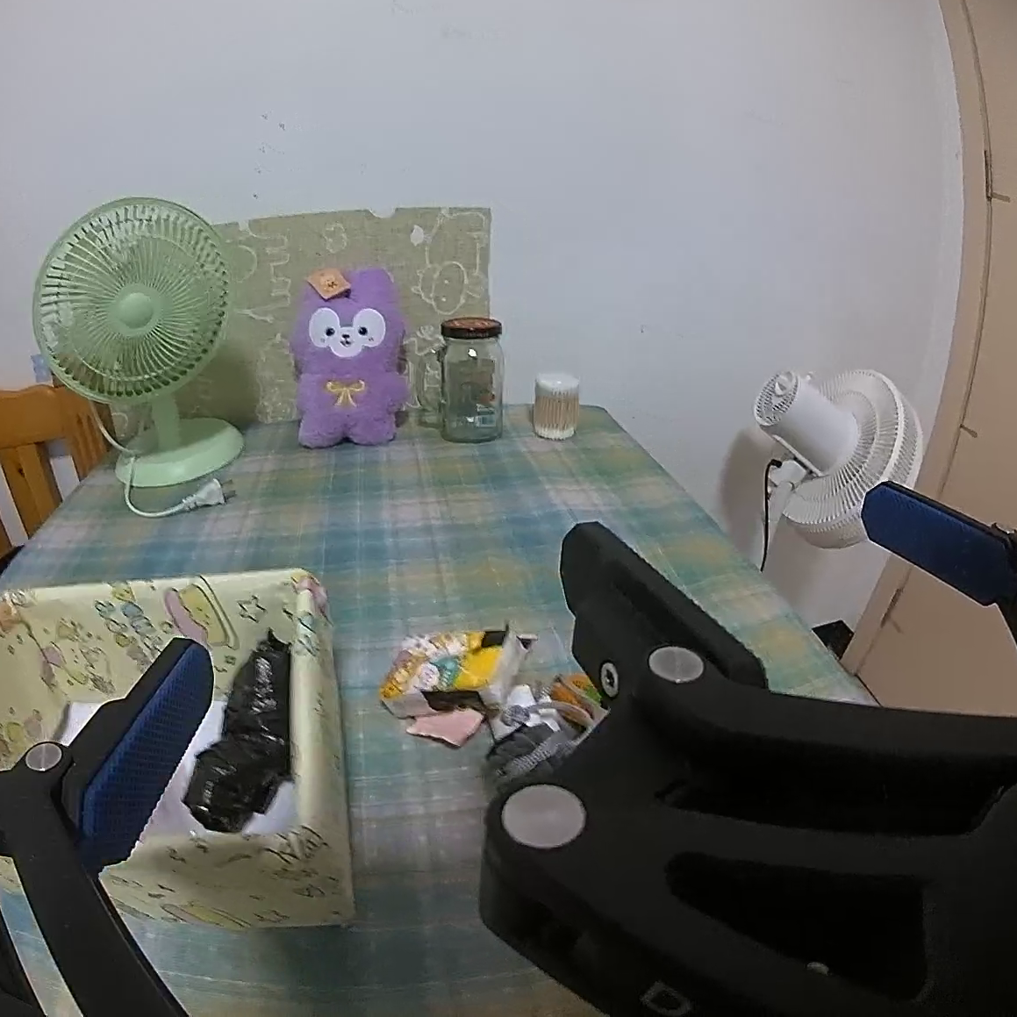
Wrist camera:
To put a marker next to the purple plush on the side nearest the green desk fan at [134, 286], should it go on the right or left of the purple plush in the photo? left
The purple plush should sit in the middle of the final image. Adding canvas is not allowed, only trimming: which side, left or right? right
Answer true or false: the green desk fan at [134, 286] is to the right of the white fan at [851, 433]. false
